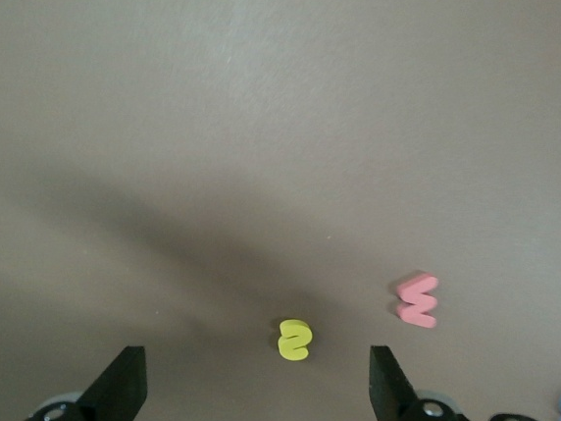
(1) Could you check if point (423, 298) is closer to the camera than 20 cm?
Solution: no
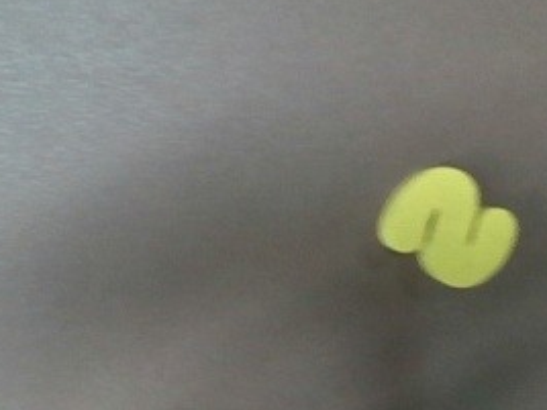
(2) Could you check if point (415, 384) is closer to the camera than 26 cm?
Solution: yes
